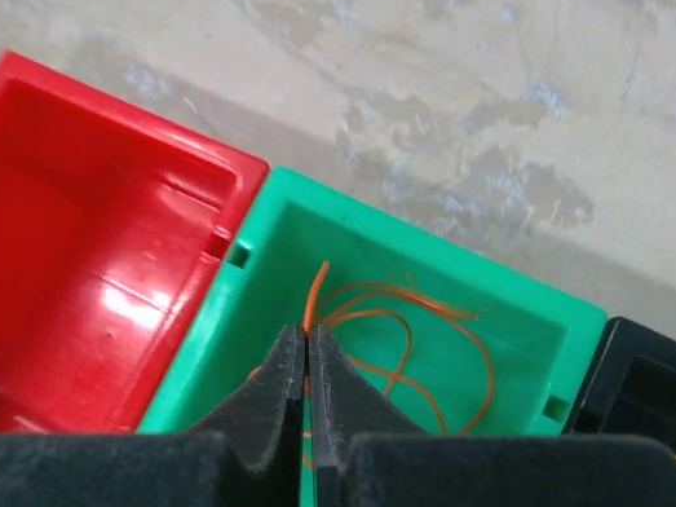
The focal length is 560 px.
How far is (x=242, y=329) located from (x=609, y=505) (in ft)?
0.581

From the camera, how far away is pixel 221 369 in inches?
7.78

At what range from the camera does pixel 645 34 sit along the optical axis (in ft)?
0.934

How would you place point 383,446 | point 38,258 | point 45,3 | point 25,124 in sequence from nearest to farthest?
point 383,446 → point 25,124 → point 38,258 → point 45,3

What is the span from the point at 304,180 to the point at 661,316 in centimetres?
17.5

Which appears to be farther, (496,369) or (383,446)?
(496,369)

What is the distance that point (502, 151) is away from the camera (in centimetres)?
27.6

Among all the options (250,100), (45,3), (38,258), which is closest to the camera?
(38,258)

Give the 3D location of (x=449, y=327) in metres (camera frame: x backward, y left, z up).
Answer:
(-0.252, -0.049, -0.033)

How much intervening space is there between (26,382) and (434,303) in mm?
199

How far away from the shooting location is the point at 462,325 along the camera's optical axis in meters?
0.248

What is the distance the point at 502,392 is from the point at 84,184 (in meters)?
0.217

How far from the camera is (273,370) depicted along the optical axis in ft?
0.350

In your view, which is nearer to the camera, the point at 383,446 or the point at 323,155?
the point at 383,446

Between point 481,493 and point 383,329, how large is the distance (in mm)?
224

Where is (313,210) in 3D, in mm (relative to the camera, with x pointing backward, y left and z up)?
(-191, 9, 14)

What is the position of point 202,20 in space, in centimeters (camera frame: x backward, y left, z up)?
(-30.3, 7.3, 12.5)

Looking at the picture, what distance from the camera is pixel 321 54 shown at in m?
0.294

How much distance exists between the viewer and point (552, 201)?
269mm

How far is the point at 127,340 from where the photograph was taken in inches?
10.43

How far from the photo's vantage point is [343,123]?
28.4 cm

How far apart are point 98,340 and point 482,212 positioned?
19.4 centimetres

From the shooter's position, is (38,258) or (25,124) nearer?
(25,124)
